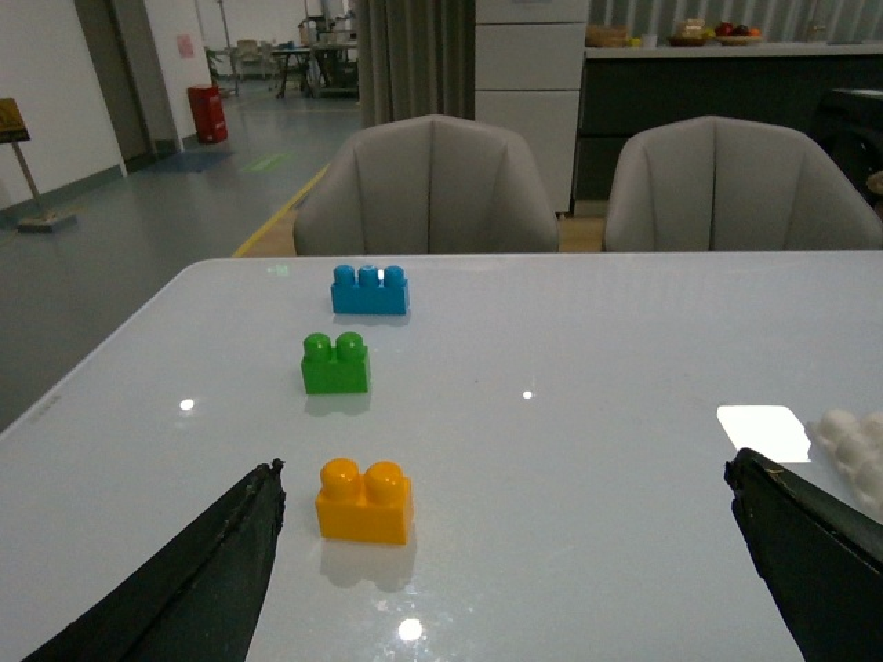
Question: Before I do anything, I need to know how wide the yellow block at (364, 499) is. Reply in plain English.
Answer: Close to 7cm.

Question: Before I do anything, I need to know how wide the blue block at (370, 290) is. Reply in plain English.
Answer: Close to 6cm.

Question: What's your best estimate of how long the blue block at (370, 290) is? Reply in plain English.
Answer: Approximately 10cm.

Question: Which of the yellow block at (364, 499) or the green block at (335, 364) is the shorter distance from the camera? Reply in plain English.
Answer: The yellow block is closest.

